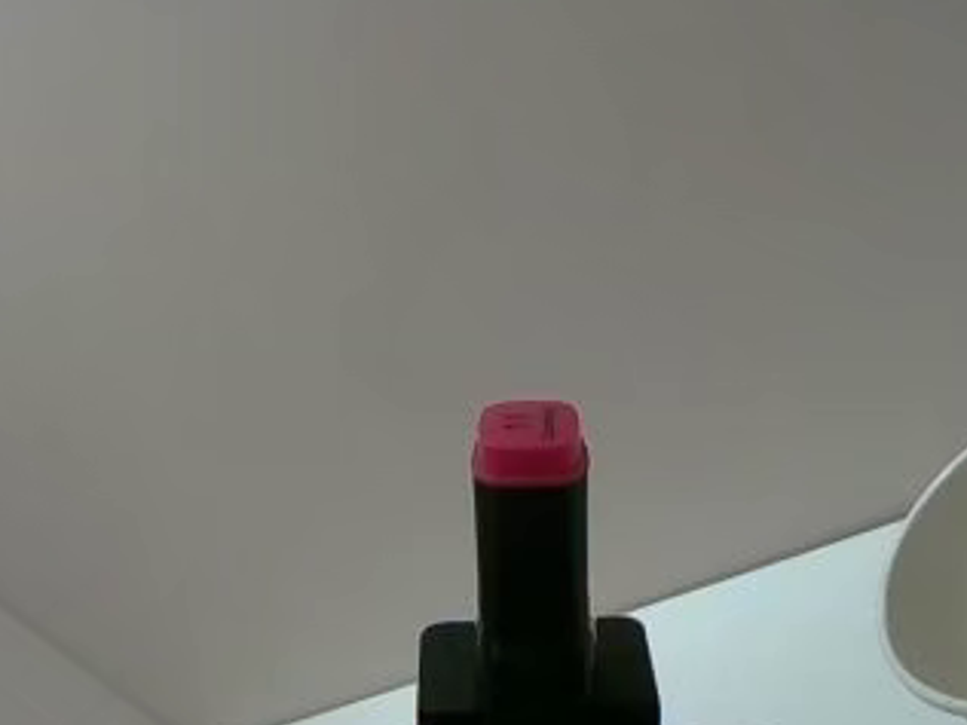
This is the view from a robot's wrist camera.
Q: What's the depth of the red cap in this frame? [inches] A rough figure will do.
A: 6 inches
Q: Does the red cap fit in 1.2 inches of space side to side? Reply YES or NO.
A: YES
